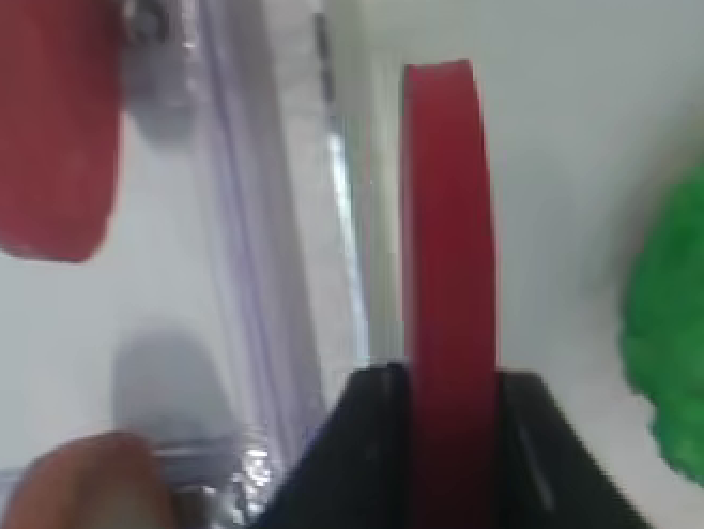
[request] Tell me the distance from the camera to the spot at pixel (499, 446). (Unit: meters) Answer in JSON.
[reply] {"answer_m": 0.100}
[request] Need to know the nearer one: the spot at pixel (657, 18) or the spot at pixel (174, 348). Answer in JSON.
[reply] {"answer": "spot at pixel (657, 18)"}
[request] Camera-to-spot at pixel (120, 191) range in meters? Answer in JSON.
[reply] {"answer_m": 0.254}
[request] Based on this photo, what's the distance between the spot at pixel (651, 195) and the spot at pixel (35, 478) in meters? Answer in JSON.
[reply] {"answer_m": 0.151}
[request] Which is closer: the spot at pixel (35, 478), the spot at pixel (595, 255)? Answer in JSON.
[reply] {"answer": "spot at pixel (35, 478)"}
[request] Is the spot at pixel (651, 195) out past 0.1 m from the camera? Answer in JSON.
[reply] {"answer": true}
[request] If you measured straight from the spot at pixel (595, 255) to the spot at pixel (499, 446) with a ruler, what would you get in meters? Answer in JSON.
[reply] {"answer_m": 0.166}
